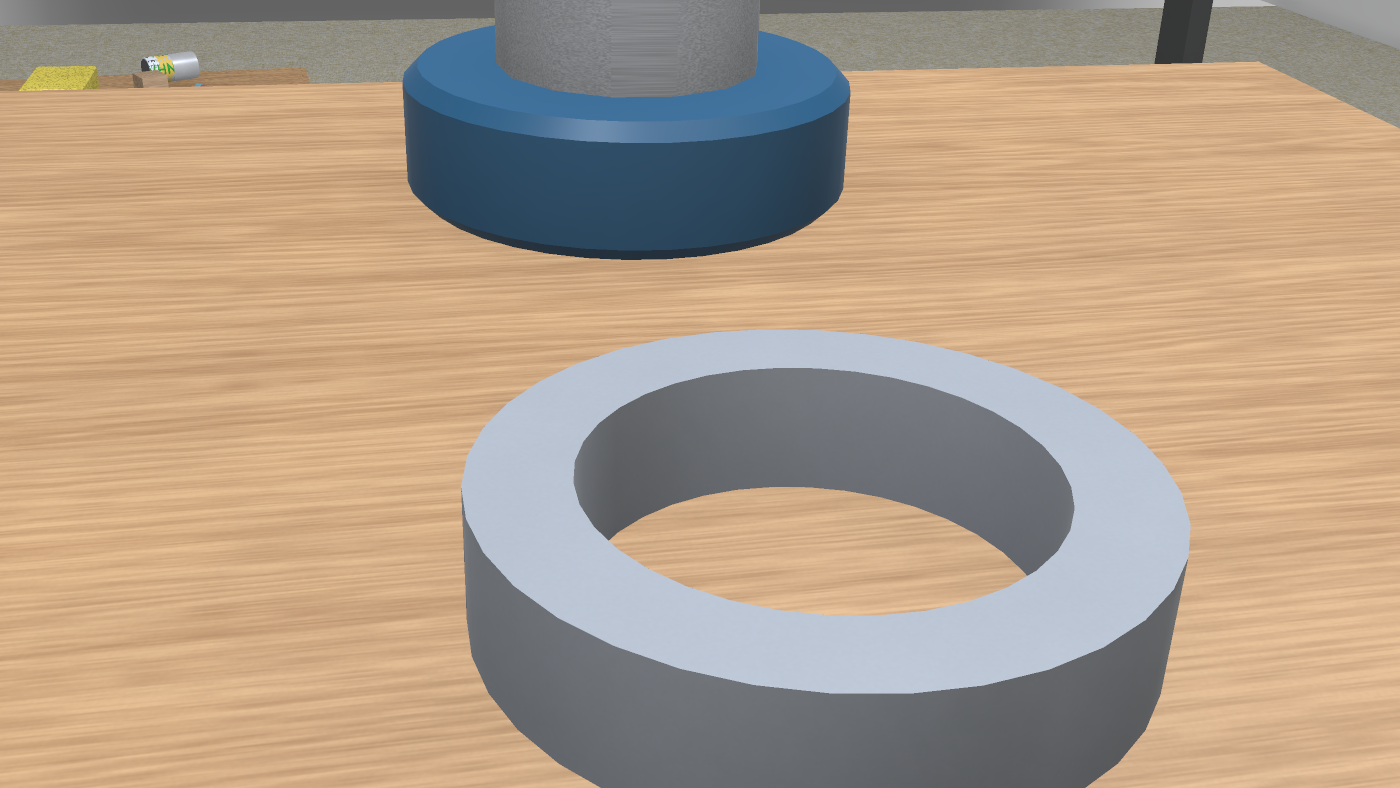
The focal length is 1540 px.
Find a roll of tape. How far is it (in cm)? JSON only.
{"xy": [807, 681], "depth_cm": 18.8}
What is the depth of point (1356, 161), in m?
0.472
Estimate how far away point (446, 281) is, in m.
0.363
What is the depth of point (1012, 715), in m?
0.193
